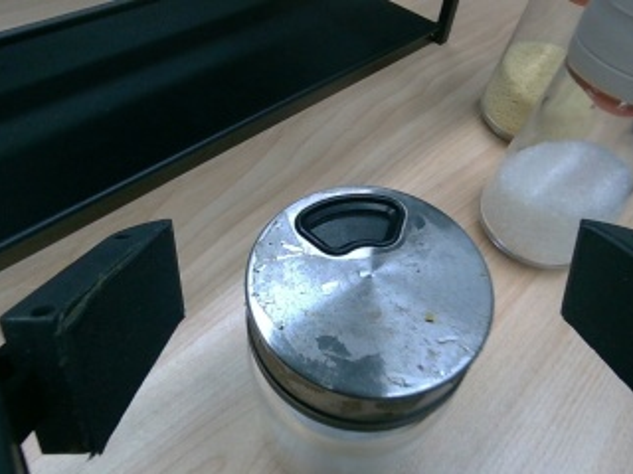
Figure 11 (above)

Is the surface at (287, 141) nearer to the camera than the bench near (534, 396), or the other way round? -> bench near (534, 396)
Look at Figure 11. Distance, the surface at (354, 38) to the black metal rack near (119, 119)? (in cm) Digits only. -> 16.9
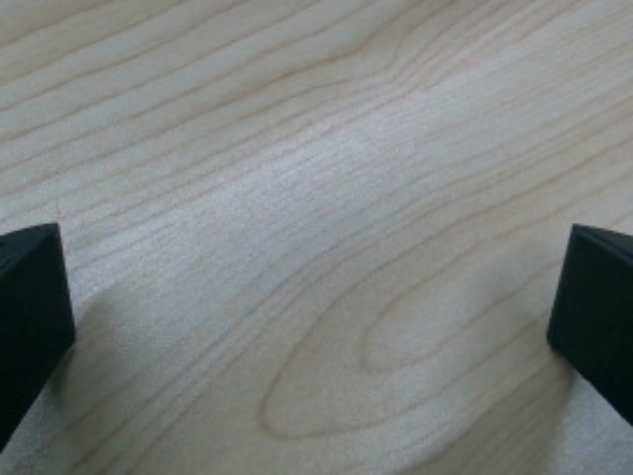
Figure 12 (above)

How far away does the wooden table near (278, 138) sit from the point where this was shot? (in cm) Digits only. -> 7.5
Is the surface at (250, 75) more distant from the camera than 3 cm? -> yes
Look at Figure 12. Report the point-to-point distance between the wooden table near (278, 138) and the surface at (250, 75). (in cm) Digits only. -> 1.3
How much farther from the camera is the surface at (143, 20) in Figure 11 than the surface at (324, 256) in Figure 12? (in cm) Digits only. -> 23.8
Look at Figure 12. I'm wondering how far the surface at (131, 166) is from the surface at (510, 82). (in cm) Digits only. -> 6.1
